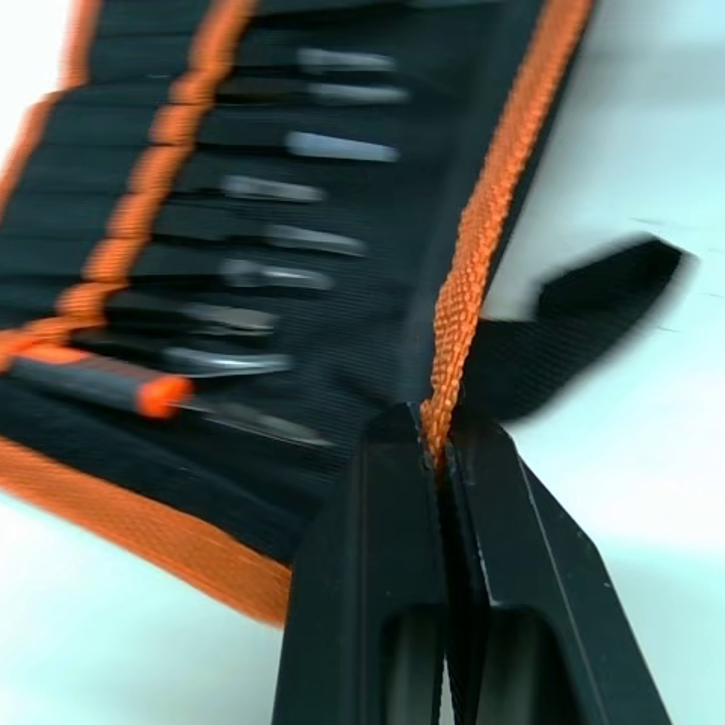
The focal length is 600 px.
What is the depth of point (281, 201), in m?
0.15
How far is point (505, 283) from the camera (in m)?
0.12
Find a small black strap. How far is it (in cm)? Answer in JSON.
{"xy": [567, 323], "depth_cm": 11.1}
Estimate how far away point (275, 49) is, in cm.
17.2
